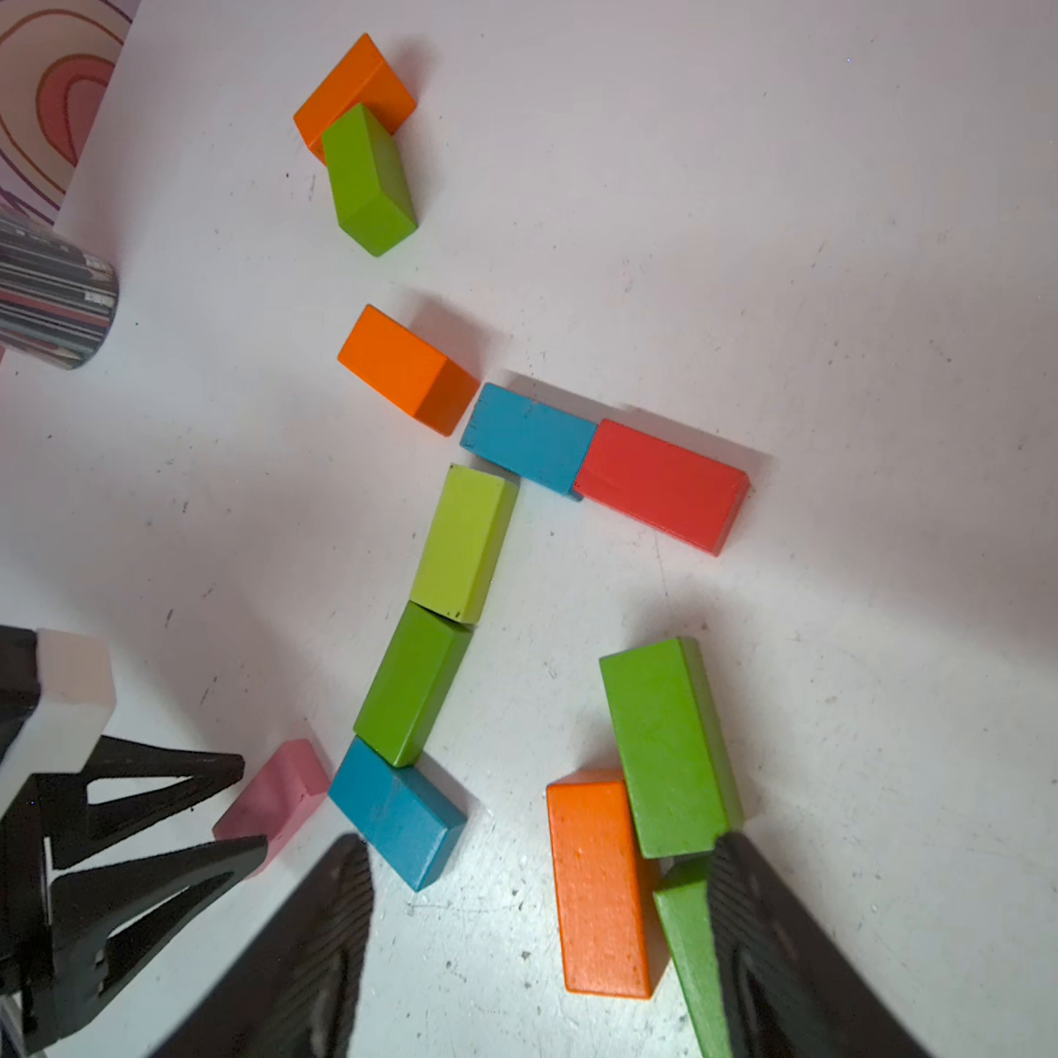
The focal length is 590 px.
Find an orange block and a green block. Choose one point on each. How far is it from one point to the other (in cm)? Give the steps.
Orange block: at (606, 879), depth ≈ 19.3 cm
Green block: at (682, 791), depth ≈ 18.6 cm
Gap across the image ≈ 3.8 cm
Depth gap = 19.3 − 18.6 = 0.7 cm
Total distance = √(gap across the image² + depth gap²) = √(3.8² + 0.7²) = 3.9 cm
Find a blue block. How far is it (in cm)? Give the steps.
Location: (406, 817)
Edge pixels: (344, 758), (446, 860)
Size in the image = √((446 − 344)² + (860 − 758)²) = 144 px
True size ≈ 6.2 cm
Depth = focal length × true size ÷ size in the image = 590 × 6.2 ÷ 144 = 25.4 cm
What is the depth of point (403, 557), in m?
0.29
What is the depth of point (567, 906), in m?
0.20
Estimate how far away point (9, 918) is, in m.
0.19
